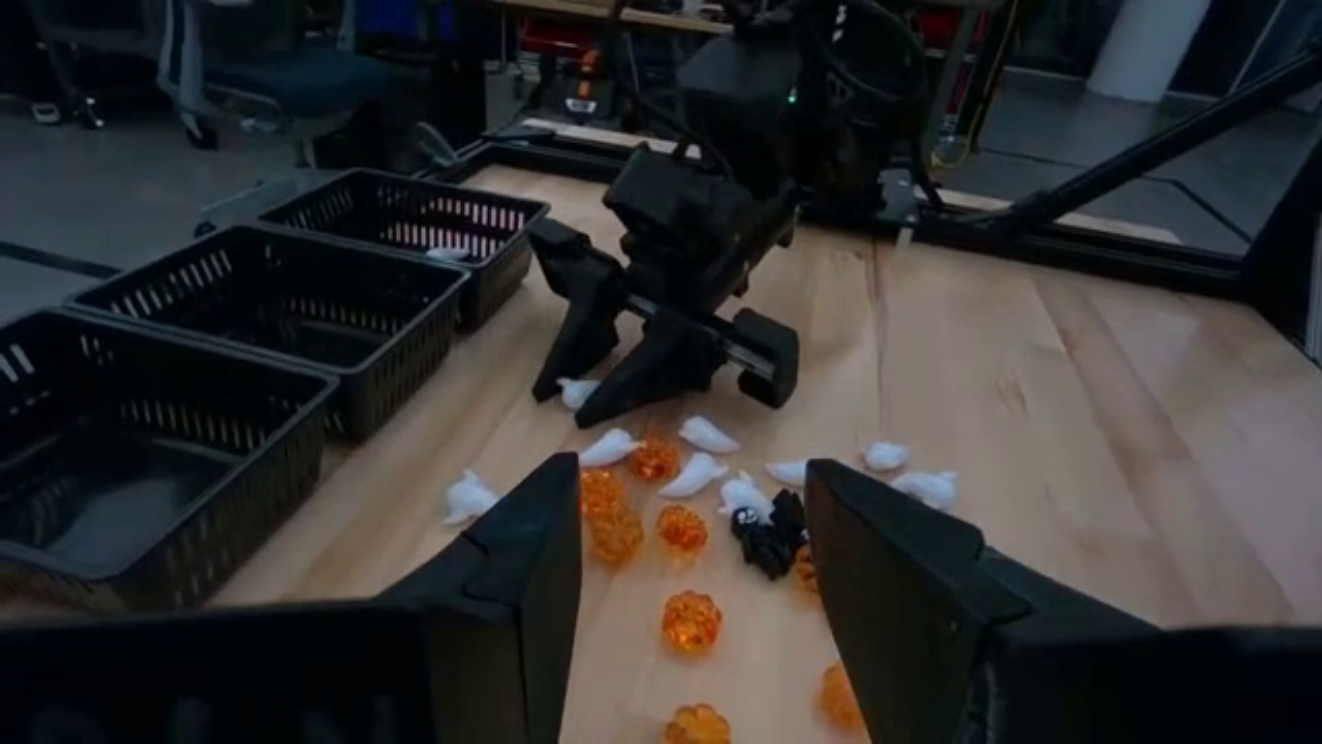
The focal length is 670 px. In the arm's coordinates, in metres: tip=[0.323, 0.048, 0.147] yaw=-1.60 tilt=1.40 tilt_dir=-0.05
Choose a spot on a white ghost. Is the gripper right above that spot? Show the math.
White ghost: at (699, 472)
Spot straight below the gripper: below the image
Offset right in the image ≈ 0.019 m
Offset up in the image ≈ 0.169 m
Image right, in the arm's axes = (cos(yaw), sin(yaw)) = (cos(-1.60), sin(-1.60)) = (-0.029, -1.000)
Image up, in the arm's axes = (-sin(yaw), cos(yaw)) = (1.000, -0.029)
Move = offset right * image right + offset up * image up = 0.019 * (-0.029, -1.000) + 0.169 * (1.000, -0.029) = (0.168, -0.024) m
Target = tip + move = (0.323, 0.048) + (0.168, -0.024) = (0.491, 0.024) m
Length of the move = sqrt(0.168^2 + (-0.024)^2) = 0.170 m
Lined up (within 0.02 m)? 0.170 >= 0.02, so no
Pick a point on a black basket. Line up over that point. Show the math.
Black basket: at (162, 432)
Spot straight below the gripper: below the image
Offset right in the image ≈ -0.234 m
Offset up in the image ≈ 0.170 m
Image right, in the arm's axes = (cos(yaw), sin(yaw)) = (cos(-1.60), sin(-1.60)) = (-0.029, -1.000)
Image up, in the arm's axes = (-sin(yaw), cos(yaw)) = (1.000, -0.029)
Move = offset right * image right + offset up * image up = -0.234 * (-0.029, -1.000) + 0.170 * (1.000, -0.029) = (0.177, 0.229) m
Target = tip + move = (0.323, 0.048) + (0.177, 0.229) = (0.500, 0.277) m
Length of the move = sqrt(0.177^2 + 0.229^2) = 0.289 m
Already lined up (within 0.02 m)? 0.289 >= 0.02, so no
